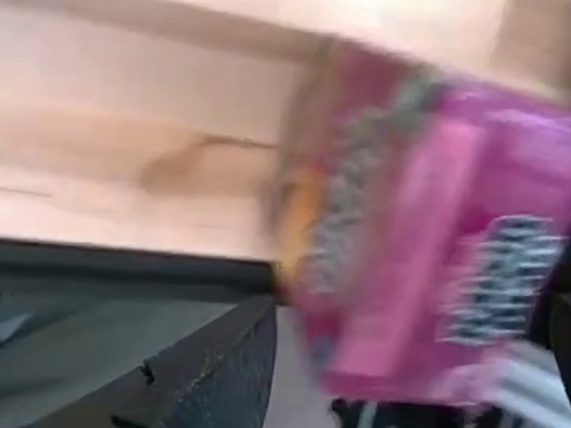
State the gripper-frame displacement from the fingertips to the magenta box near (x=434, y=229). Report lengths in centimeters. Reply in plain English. 0.3 centimeters to the right, 1.9 centimeters up and 0.1 centimeters back from the fingertips.
